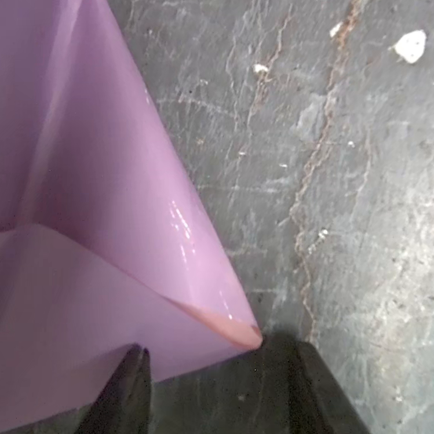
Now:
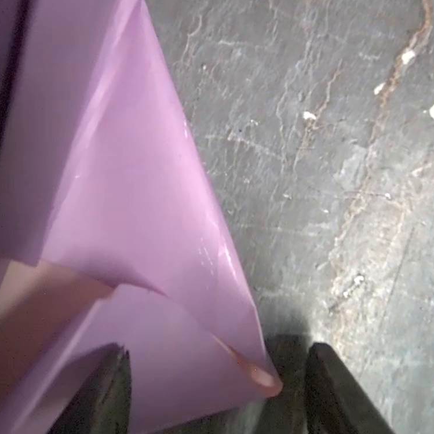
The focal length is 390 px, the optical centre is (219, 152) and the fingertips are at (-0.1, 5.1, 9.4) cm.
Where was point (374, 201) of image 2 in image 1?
[336, 151]
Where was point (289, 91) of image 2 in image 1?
[238, 45]
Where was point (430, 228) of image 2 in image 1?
[401, 174]
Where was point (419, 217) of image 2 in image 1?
[387, 163]
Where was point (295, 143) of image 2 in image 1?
[248, 99]
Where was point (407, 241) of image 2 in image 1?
[375, 191]
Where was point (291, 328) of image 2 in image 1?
[255, 286]
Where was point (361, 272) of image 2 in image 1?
[326, 225]
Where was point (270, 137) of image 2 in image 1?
[221, 94]
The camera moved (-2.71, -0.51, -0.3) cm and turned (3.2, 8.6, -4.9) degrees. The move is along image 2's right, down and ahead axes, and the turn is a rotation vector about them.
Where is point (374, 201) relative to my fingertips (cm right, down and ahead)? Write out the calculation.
In image 1: (336, 151)
Lens distortion: small
Corrected for the turn = (336, 151) rotated by (-3.2, -8.6, 4.9) degrees = (273, 180)
Disparity in x = 273 − 374 = -101 px
Pixels from centre = 273 − 219 = 54 px
Depth = (focal length × move right − pixels from centre × move ahead) ÷ disparity = (390 × (-2.71) − 54 × (-0.3)) ÷ (-101) = (-1056.9 − (-16.2)) ÷ (-101) = -1040.7 ÷ (-101) = 10.3 cm
Right of the camera = (x − centre x) × depth ÷ focal length = (374 − 219) × 10.3 ÷ 390 = 4.1 cm
Down from the camera = (y − centre y) × depth ÷ focal length = (201 − 152) × 10.3 ÷ 390 = 1.3 cm
From the fingertips = (right, down, depth) − fingertips = (4.1, 1.3, 10.3) − (-0.1, 5.1, 9.4) = (4.2, -3.8, 0.9) cm
Between the fingers? no
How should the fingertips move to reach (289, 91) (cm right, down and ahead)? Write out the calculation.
In image 1: (238, 45)
Lens distortion: small
Corrected for the turn = (238, 45) rotated by (-3.2, -8.6, 4.9) degrees = (188, 67)
Disparity in x = 188 − 289 = -101 px
Pixels from centre = 188 − 219 = -31 px
Depth = (focal length × move right − pixels from centre × move ahead) ÷ disparity = (390 × (-2.71) − (-31) × (-0.3)) ÷ (-101) = (-1056.9 − 9.3) ÷ (-101) = -1066.2 ÷ (-101) = 10.6 cm
Right of the camera ≈ 1.9 cm
Down from the camera ≈ -1.5 cm
From the fingertips = (right, down, depth) − fingertips = (1.9, -1.5, 10.6) − (-0.1, 5.1, 9.4) = (2.0, -6.6, 1.2) cm
Between the fingers? no
